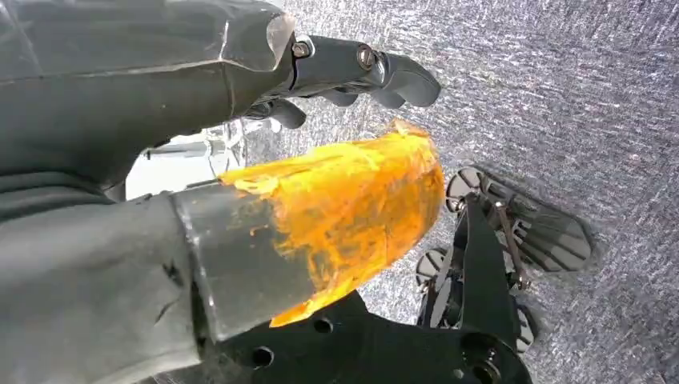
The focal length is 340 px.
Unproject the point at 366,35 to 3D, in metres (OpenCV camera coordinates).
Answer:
(0.048, -0.364, 0.786)

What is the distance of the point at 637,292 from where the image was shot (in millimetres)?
481

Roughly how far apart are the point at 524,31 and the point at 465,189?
274mm

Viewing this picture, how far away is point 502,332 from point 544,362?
41.6 centimetres

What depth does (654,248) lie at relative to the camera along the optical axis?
461mm

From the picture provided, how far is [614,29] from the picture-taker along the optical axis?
1.506ft

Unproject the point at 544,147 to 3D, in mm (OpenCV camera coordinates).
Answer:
(317, -73, 541)

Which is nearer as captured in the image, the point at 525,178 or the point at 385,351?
the point at 385,351

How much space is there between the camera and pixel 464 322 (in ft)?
0.915

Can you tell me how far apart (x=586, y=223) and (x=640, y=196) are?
0.075m

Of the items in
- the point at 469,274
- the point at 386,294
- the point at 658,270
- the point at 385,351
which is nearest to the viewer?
the point at 385,351

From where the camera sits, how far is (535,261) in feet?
1.810

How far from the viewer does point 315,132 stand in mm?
966

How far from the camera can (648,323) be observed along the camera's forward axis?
1.564ft

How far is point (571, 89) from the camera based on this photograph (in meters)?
0.505

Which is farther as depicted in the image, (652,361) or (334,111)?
(334,111)

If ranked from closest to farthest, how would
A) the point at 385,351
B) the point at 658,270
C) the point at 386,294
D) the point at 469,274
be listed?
the point at 385,351 → the point at 469,274 → the point at 658,270 → the point at 386,294

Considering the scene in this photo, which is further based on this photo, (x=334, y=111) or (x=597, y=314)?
(x=334, y=111)

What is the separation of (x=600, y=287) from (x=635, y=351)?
0.097m

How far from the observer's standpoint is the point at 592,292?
1.701 ft

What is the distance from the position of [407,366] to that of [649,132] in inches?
18.51

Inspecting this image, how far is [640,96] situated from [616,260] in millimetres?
230

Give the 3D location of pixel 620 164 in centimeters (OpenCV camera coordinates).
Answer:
(38.4, -4.1, 47.4)
